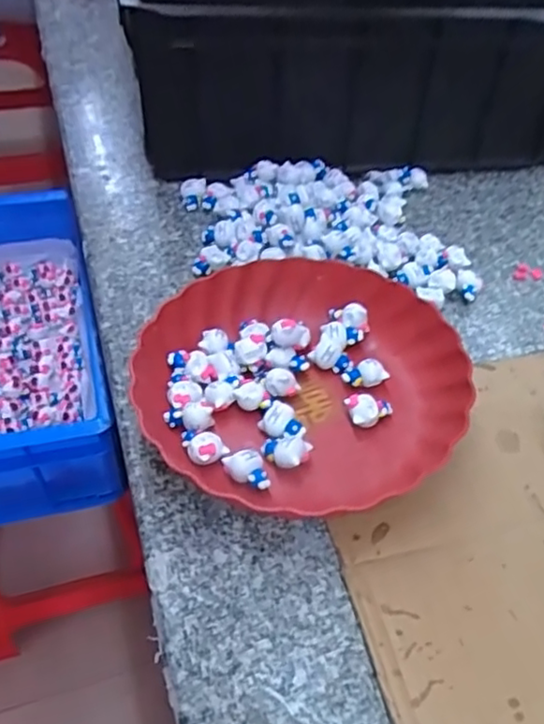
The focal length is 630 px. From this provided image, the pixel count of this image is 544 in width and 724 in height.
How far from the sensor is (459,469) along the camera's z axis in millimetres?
454

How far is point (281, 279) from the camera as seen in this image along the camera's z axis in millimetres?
546

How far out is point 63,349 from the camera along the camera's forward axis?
2.612 ft

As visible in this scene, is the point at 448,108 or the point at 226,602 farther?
the point at 448,108

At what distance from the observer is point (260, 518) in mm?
431

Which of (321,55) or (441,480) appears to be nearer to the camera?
(441,480)

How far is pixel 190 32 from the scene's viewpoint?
59.7 centimetres

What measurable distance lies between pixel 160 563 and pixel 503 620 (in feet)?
0.74

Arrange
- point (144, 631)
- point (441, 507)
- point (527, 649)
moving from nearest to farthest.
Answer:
point (527, 649) < point (441, 507) < point (144, 631)

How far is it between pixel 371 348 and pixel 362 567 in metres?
0.20

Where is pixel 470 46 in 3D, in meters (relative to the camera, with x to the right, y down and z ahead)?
(0.191, -0.300, 0.606)

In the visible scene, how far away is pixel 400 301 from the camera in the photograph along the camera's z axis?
20.56 inches

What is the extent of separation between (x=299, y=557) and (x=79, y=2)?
3.083 feet

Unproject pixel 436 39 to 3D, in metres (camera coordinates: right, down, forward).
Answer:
(0.157, -0.303, 0.601)

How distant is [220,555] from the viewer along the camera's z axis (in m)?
0.41

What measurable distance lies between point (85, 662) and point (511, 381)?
875 millimetres

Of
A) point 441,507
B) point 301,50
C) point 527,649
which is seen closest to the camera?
point 527,649

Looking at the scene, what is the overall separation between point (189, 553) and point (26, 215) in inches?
24.11

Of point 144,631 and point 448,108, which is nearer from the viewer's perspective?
point 448,108

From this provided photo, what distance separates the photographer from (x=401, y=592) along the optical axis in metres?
0.39

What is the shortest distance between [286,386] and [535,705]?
0.27 m

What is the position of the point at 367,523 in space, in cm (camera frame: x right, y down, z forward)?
(6.6, 11.3, 42.5)

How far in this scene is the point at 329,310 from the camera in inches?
21.35
